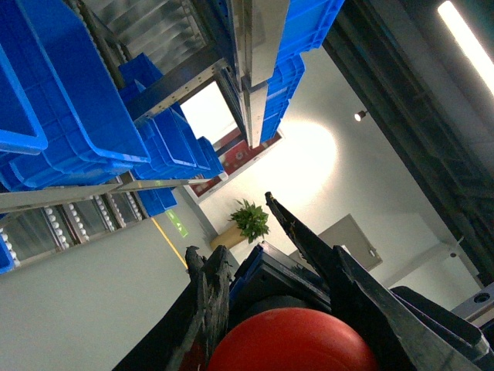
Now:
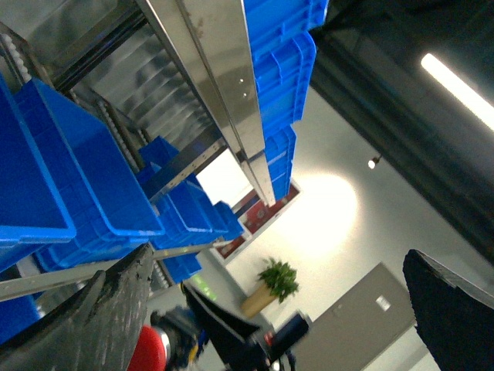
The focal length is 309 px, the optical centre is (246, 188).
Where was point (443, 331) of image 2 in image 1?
on the gripper
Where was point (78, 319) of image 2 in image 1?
on the gripper
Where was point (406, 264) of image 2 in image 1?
on the gripper
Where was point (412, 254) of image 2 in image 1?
on the gripper
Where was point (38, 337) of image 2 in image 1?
on the gripper
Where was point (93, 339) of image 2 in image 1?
on the gripper
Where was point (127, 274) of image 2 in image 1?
on the gripper
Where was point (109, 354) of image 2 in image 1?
on the gripper
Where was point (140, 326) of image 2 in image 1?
on the gripper
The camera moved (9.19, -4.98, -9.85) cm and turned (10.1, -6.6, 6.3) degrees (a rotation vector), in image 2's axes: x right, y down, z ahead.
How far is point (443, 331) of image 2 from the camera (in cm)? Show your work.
Same point in image 1: it moves with the camera, so can't triangulate
Depth ≈ 8.3 cm
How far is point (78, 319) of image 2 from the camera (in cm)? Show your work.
Same point in image 1: it moves with the camera, so can't triangulate
Depth ≈ 6.7 cm
